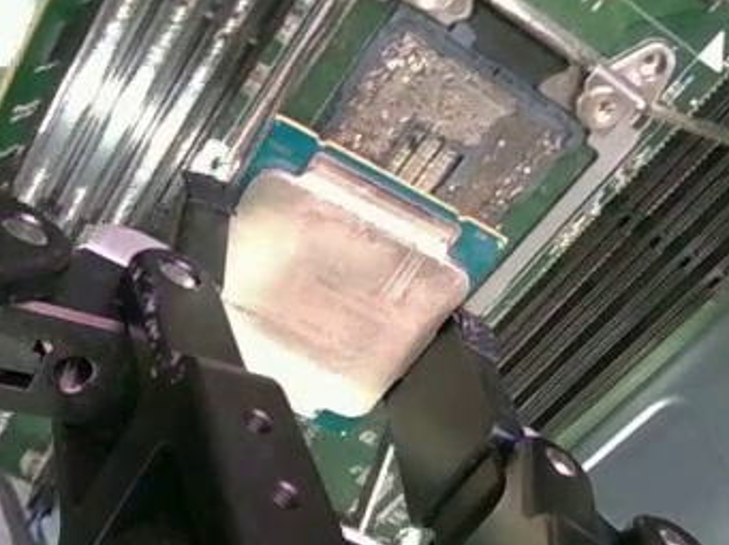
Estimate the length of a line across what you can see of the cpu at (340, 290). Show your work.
Actual size ≈ 4.1 cm
Edges: (229, 229), (429, 339)
Apparent size = sqrt((429 - 229)^2 + (339 - 229)^2) = 228 px
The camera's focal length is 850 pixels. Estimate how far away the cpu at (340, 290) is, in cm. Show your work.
Distance = focal length * actual size / apparent size = 850 * 4.1 / 228 = 15.3 cm
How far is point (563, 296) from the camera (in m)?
0.212
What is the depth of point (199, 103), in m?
0.185
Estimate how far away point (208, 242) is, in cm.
12.9
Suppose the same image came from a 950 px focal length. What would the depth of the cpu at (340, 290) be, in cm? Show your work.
Distance = focal length * actual size / apparent size = 950 * 4.1 / 228 = 17.1 cm
